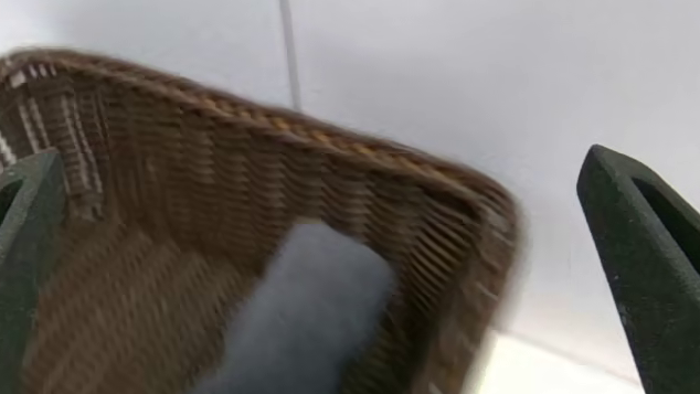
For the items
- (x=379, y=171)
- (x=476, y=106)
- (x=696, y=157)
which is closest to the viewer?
(x=696, y=157)

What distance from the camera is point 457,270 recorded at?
1.048 ft

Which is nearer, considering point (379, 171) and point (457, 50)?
point (457, 50)

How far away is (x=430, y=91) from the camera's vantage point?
0.308m

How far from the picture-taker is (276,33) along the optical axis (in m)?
0.327

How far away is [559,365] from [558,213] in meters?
0.096

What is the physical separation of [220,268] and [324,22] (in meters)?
0.165

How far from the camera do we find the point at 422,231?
0.333 m

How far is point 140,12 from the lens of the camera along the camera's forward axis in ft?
1.183

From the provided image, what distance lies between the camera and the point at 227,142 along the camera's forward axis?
361mm

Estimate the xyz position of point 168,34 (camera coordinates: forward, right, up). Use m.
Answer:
(0.362, -0.095, 0.084)

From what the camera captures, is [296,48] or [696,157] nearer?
[696,157]

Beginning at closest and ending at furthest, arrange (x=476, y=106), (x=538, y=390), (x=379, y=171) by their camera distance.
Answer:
(x=476, y=106) < (x=379, y=171) < (x=538, y=390)

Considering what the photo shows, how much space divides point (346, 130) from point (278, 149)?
0.036 meters

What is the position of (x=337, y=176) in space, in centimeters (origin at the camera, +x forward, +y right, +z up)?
(33.8, -0.7, 1.0)

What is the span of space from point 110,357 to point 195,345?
0.046m

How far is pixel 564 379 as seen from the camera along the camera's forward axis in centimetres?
36.8

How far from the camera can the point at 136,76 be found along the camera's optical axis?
14.63 inches

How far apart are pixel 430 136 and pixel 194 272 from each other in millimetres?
163

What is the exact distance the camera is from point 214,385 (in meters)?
0.289

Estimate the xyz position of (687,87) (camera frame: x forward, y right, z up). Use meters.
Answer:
(0.255, 0.111, 0.037)

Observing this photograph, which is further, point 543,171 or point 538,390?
point 538,390

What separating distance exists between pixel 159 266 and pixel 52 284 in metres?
0.063
